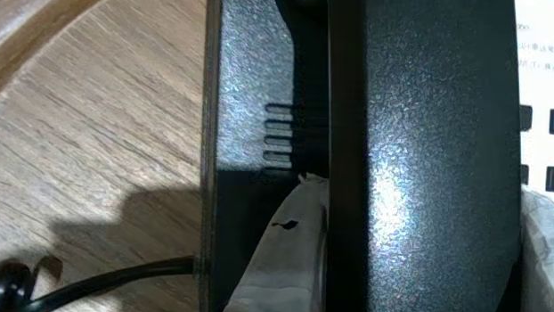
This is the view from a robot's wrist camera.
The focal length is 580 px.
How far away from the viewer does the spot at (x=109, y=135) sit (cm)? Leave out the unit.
20.1
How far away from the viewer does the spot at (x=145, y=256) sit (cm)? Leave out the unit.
19.7
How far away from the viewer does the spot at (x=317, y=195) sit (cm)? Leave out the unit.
11.0
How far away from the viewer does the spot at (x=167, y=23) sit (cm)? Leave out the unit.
20.8
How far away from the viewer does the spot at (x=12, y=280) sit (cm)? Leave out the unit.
18.2
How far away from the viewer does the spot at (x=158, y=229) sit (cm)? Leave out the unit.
19.9
